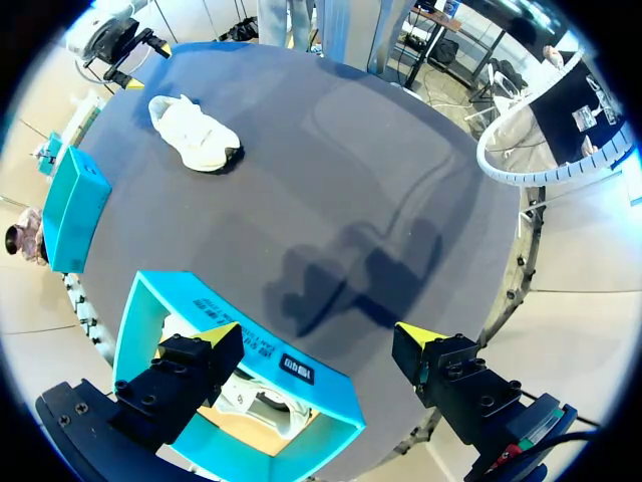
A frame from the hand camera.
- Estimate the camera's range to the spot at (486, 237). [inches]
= 14.7
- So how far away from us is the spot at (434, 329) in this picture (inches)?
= 13.7
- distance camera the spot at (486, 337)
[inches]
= 40.8
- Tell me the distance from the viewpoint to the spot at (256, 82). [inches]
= 16.2
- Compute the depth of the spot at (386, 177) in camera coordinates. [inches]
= 15.1
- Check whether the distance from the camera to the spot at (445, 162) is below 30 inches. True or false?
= true
